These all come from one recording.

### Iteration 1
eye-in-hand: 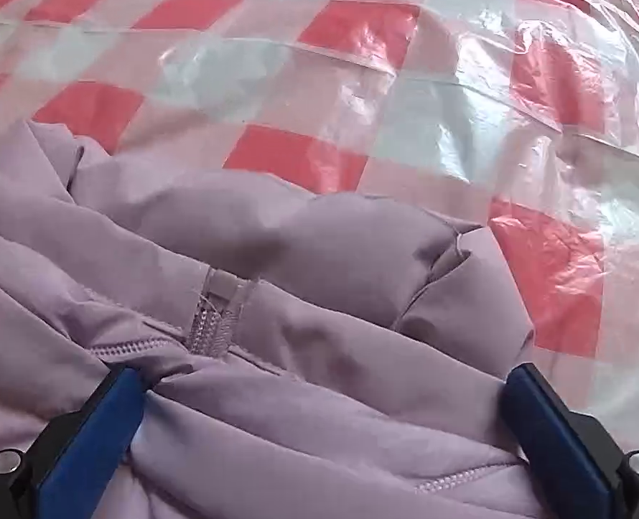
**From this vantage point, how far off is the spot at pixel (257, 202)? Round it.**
13 cm.

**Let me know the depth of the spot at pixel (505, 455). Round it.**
10 cm.

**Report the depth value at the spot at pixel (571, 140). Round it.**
17 cm.


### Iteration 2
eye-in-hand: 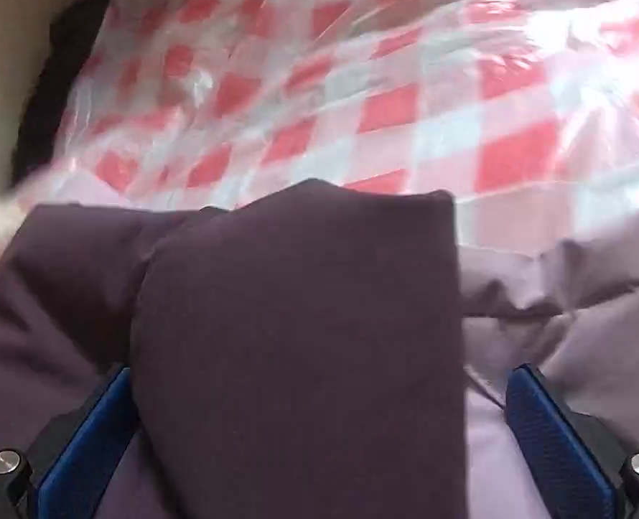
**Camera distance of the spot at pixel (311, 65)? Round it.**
48 cm.

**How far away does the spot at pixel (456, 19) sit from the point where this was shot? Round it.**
38 cm.

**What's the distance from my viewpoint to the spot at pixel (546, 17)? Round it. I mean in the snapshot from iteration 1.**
22 cm.

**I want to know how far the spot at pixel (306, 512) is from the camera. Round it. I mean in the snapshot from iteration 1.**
9 cm.

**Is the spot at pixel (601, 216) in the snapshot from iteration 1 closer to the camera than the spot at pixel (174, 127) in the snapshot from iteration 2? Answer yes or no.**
Yes.

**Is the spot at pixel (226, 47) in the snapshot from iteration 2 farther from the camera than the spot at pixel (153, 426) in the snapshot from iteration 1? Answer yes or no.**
Yes.

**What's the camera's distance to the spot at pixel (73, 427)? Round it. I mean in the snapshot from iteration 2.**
8 cm.

